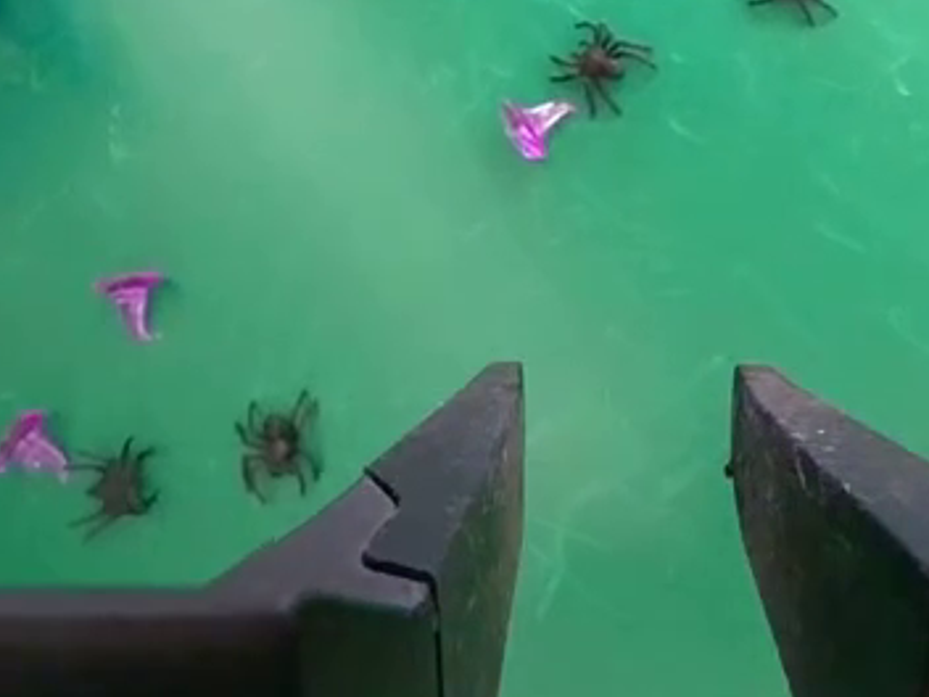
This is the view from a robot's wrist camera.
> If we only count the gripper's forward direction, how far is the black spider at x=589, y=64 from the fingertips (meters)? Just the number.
0.191
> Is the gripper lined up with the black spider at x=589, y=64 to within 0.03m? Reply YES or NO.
YES.
